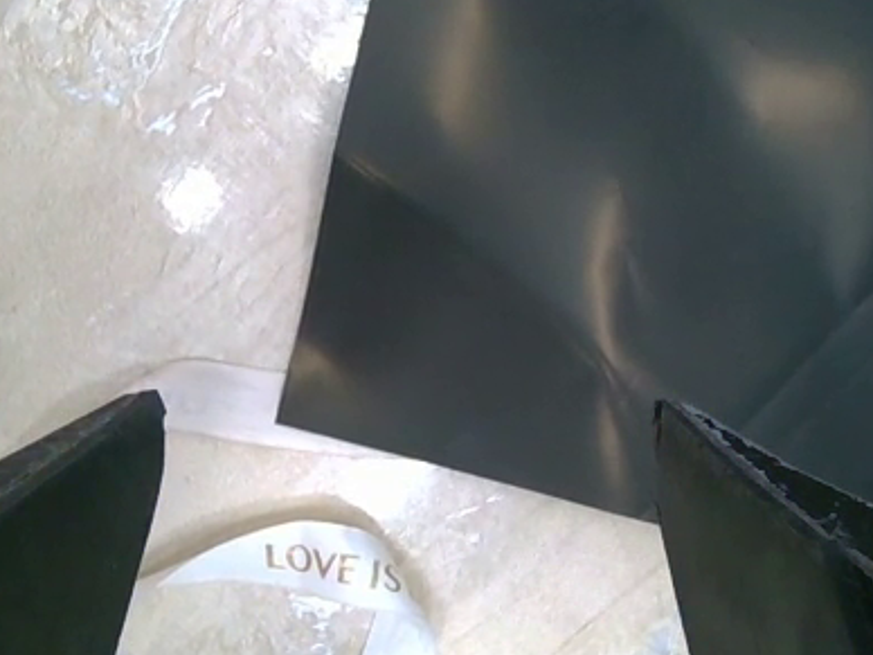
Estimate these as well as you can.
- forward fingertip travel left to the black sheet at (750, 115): 15.8 cm
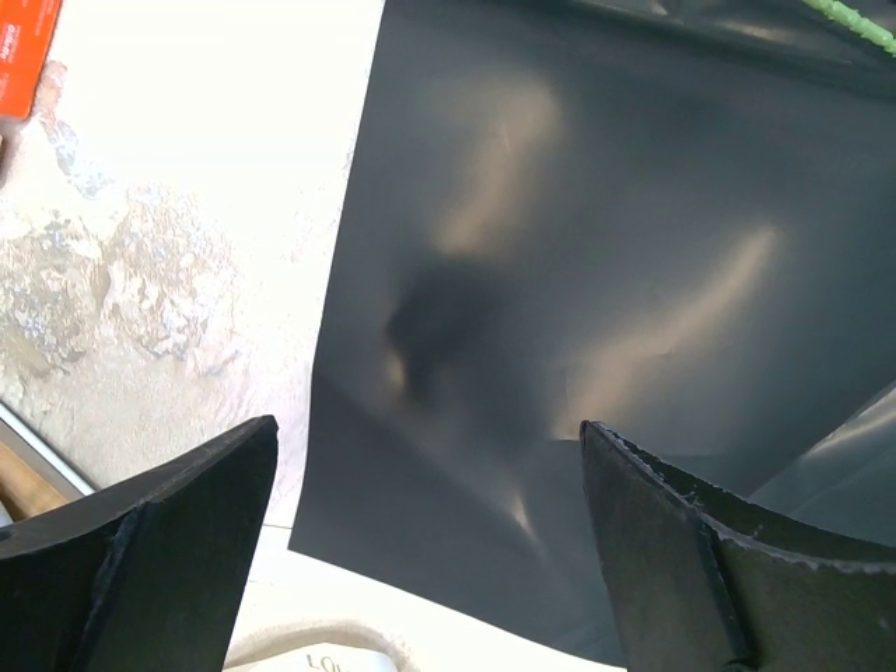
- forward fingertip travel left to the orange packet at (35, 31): 14.6 cm
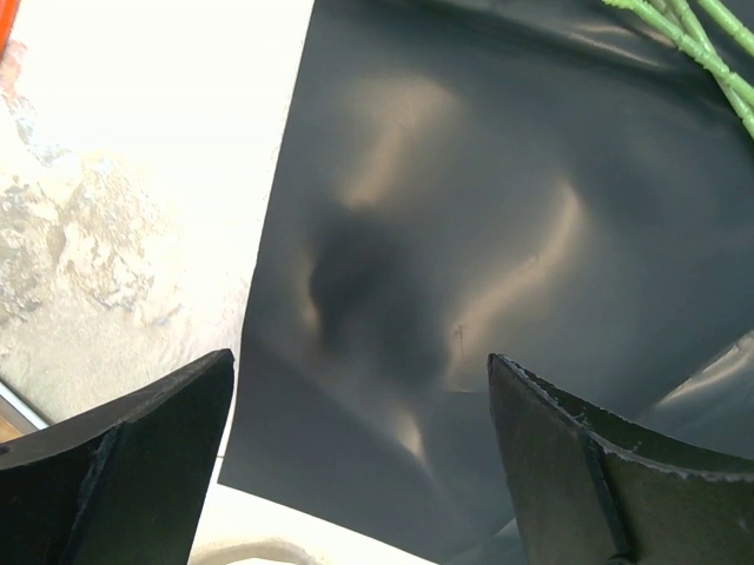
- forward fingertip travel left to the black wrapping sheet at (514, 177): 9.6 cm
